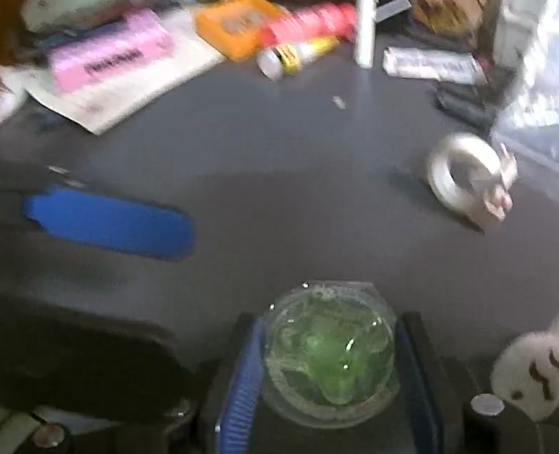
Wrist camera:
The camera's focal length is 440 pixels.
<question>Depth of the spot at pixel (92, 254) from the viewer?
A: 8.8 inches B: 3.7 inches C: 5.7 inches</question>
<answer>A</answer>
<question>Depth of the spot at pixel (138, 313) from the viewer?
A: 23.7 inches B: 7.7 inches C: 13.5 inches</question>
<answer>B</answer>
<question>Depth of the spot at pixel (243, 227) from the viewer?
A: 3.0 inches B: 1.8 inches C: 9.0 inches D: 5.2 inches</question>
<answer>C</answer>
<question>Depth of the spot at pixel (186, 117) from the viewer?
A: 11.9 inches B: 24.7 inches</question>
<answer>A</answer>
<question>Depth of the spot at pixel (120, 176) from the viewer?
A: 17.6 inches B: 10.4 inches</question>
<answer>B</answer>
